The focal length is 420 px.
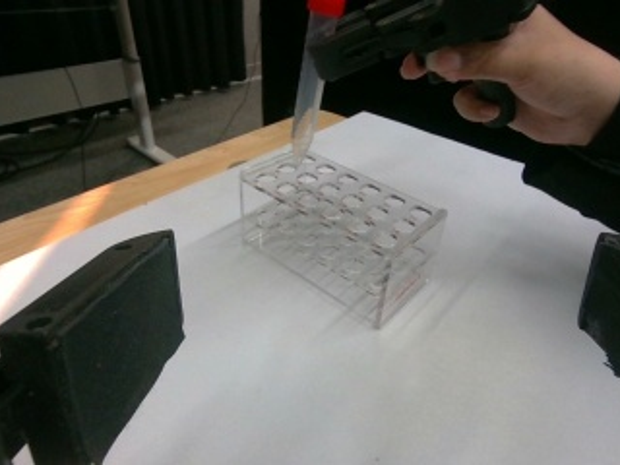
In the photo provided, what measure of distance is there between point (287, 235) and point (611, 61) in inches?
10.87

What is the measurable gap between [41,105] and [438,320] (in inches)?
66.43

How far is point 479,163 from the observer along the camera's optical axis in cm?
55.6

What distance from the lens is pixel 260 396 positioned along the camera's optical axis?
0.882 feet

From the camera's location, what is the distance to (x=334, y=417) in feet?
0.844

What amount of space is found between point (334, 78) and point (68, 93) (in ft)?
5.400

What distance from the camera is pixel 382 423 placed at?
0.255 meters

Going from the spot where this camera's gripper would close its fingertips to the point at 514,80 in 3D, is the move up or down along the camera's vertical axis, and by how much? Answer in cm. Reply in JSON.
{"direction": "up", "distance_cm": 10.1}

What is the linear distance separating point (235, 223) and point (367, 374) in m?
0.206

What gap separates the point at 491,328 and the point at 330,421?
0.490 ft

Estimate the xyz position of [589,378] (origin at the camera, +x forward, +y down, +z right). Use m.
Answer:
(0.283, 0.104, 0.199)

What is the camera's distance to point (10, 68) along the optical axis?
5.743 ft

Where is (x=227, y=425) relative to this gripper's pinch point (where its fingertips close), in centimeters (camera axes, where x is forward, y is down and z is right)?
(14.0, 10.7, -6.7)

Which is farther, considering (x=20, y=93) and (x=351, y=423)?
(x=20, y=93)

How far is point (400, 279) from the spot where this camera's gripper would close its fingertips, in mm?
216

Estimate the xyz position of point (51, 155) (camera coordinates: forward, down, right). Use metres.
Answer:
(1.831, -0.320, -1.076)

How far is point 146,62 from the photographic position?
7.138 feet

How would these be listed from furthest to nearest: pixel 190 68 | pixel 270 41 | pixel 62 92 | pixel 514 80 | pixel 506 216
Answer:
pixel 190 68 → pixel 62 92 → pixel 270 41 → pixel 506 216 → pixel 514 80

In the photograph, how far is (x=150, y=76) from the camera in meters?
2.224

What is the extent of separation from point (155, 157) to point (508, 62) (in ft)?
5.687

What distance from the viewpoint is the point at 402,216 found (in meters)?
0.317

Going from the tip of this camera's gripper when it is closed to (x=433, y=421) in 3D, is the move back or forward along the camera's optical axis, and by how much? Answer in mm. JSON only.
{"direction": "forward", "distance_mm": 143}

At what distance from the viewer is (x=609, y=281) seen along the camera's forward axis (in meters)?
0.076

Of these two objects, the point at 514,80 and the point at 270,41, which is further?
the point at 270,41

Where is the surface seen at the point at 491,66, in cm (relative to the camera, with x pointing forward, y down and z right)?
(23.9, -9.7, 10.6)

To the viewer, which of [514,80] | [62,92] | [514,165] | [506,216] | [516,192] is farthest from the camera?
[62,92]

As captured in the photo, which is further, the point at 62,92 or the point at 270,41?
the point at 62,92
